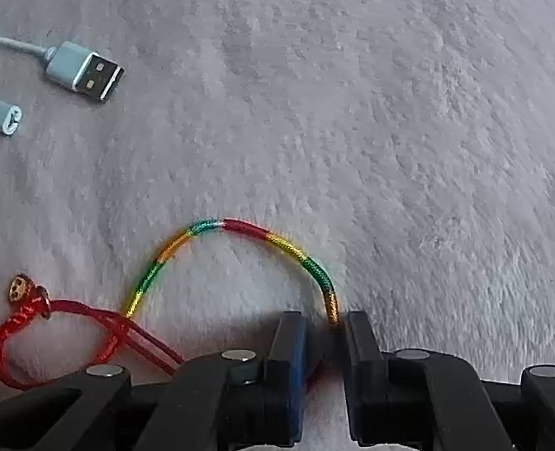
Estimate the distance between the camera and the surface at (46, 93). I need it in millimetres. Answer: 196 mm
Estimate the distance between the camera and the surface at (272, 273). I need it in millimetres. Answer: 167 mm
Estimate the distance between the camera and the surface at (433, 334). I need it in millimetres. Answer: 155 mm
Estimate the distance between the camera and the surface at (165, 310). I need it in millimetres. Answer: 172 mm
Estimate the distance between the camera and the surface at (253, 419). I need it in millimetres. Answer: 97 mm
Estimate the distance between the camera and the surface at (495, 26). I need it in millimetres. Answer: 166 mm
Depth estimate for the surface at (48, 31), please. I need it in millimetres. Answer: 201 mm
